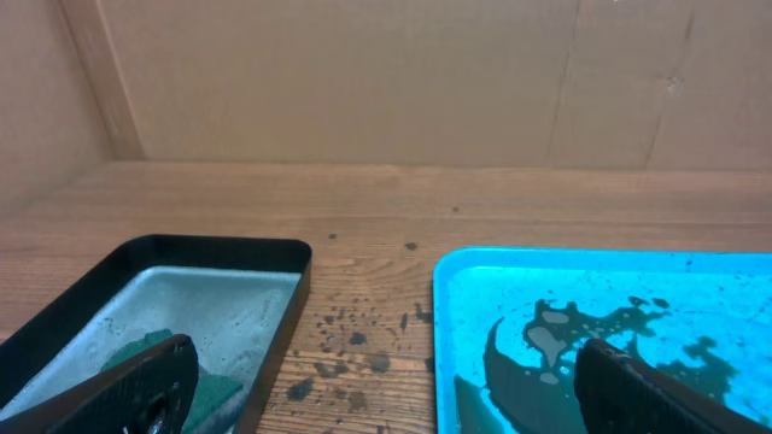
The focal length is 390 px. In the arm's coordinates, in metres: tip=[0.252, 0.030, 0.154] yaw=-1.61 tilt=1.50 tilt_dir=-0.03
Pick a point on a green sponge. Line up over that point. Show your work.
Green sponge: pixel (218, 387)
Where the gripper would land: below the picture
Offset right in the picture ≈ -0.105 m
Offset up in the picture ≈ 0.089 m
Picture right, in the arm's axes = (cos(yaw), sin(yaw)) = (cos(-1.61), sin(-1.61)) = (-0.039, -0.999)
Picture up, in the arm's axes = (-sin(yaw), cos(yaw)) = (0.999, -0.039)
Move = offset right × picture right + offset up × picture up = -0.105 × (-0.039, -0.999) + 0.089 × (0.999, -0.039) = (0.093, 0.101) m
Goal = tip + move = (0.252, 0.030) + (0.093, 0.101) = (0.345, 0.131) m
Length of the move = √(0.093² + 0.101²) = 0.137 m
Lined up before moving (within 0.02 m)? 0.137 ≥ 0.02, so no
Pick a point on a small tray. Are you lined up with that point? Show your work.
Small tray: pixel (677, 306)
Where the gripper would land: below the picture
Offset right in the picture ≈ 0.244 m
Offset up in the picture ≈ 0.183 m
Picture right, in the arm's axes = (cos(yaw), sin(yaw)) = (cos(-1.61), sin(-1.61)) = (-0.039, -0.999)
Picture up, in the arm's axes = (-sin(yaw), cos(yaw)) = (0.999, -0.039)
Move = offset right × picture right + offset up × picture up = 0.244 × (-0.039, -0.999) + 0.183 × (0.999, -0.039) = (0.173, -0.251) m
Goal = tip + move = (0.252, 0.030) + (0.173, -0.251) = (0.425, -0.221) m
Length of the move = √(0.173² + (-0.251)²) = 0.305 m
Lined up (within 0.02 m)? 0.305 ≥ 0.02, so no
